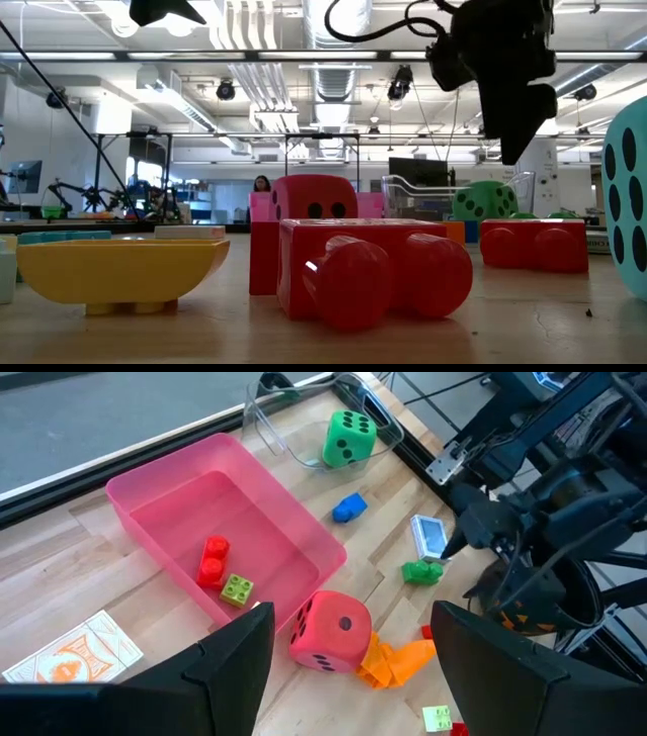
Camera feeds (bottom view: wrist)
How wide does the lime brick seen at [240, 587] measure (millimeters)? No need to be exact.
30 mm.
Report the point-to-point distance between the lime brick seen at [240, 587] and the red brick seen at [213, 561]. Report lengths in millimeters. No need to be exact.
45 mm.
